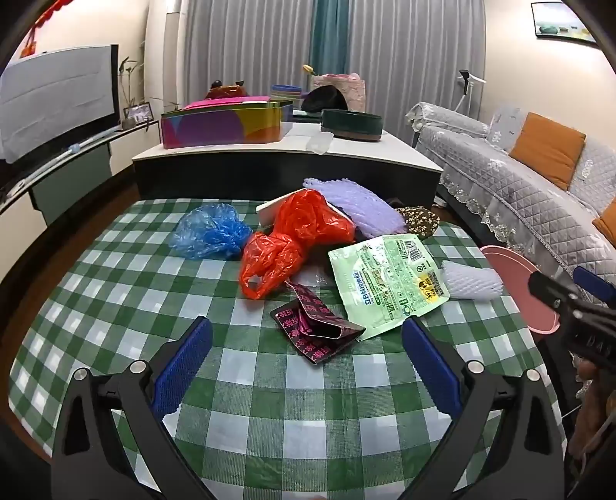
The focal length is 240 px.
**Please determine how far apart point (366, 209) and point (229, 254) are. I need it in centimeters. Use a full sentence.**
A string stretched from point (366, 209) to point (229, 254) would measure 17.9 centimeters.

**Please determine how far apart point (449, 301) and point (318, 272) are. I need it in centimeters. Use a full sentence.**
A string stretched from point (449, 301) to point (318, 272) would measure 16.7 centimeters.

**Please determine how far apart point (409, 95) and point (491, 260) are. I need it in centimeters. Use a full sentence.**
A string stretched from point (409, 95) to point (491, 260) would measure 200.9 centimeters.

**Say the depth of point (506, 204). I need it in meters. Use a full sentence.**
Point (506, 204) lies at roughly 0.654 meters from the camera.

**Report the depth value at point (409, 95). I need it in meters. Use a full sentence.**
In camera coordinates, point (409, 95) has a depth of 1.704 meters.

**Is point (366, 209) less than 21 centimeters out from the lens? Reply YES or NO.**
NO

